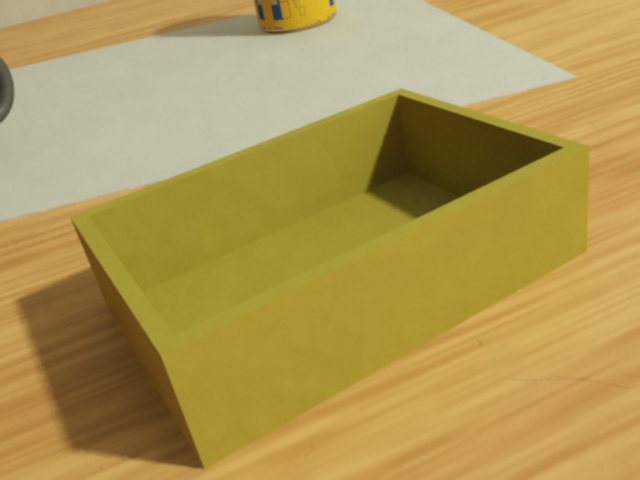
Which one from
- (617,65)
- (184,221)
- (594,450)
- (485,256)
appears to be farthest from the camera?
(617,65)

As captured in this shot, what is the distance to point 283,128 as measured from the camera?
0.405 meters

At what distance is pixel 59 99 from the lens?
553mm

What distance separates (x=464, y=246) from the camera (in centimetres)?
21.1

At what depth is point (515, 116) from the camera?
1.185 feet

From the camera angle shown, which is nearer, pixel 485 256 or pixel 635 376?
pixel 635 376

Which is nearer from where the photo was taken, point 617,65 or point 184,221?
point 184,221

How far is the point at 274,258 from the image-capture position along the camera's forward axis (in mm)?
274

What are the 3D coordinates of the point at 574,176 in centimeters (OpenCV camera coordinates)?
(8.5, -2.1, 22.6)

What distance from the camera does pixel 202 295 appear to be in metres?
0.260

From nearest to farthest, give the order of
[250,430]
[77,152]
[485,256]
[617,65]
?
[250,430] → [485,256] → [617,65] → [77,152]

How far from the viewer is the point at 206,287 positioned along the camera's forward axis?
265mm

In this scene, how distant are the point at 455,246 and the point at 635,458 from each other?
0.076 meters

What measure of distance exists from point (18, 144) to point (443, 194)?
320 mm

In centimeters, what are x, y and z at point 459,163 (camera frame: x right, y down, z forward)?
(5.8, -3.2, 28.1)

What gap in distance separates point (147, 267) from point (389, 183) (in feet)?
0.382

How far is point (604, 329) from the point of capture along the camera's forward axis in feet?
0.686

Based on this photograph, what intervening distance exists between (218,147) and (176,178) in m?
0.138

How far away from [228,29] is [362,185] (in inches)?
16.39

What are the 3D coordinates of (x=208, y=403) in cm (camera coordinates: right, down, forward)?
(-3.0, 4.4, 18.2)

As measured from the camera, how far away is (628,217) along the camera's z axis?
26.0cm

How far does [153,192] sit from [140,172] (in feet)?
0.445
